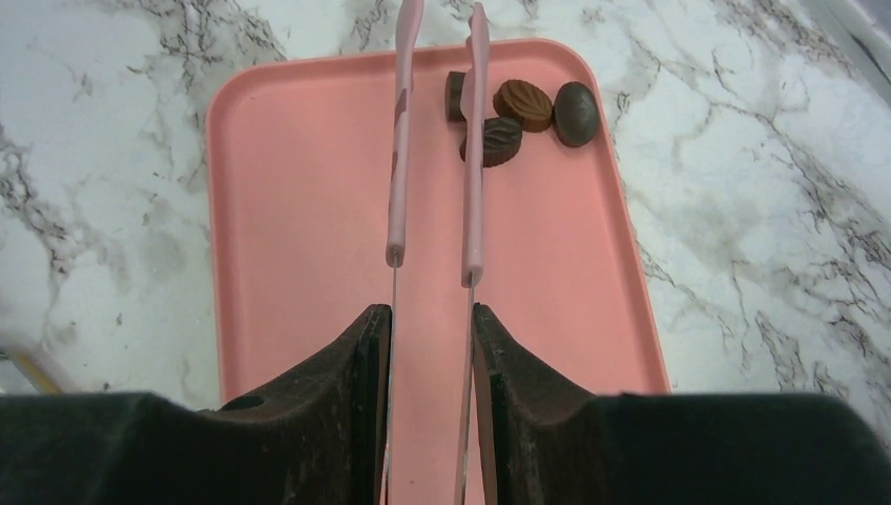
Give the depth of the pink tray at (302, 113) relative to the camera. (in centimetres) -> Looks like 26.0 cm.
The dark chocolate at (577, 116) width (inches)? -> Probably around 1.0 in.
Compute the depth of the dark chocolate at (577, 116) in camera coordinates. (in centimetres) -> The camera is 25.1 cm from the dark chocolate at (577, 116).
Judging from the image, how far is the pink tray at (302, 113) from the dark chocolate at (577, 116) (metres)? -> Somewhere around 0.156 m.
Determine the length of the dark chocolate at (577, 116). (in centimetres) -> Probably 3.6 cm.
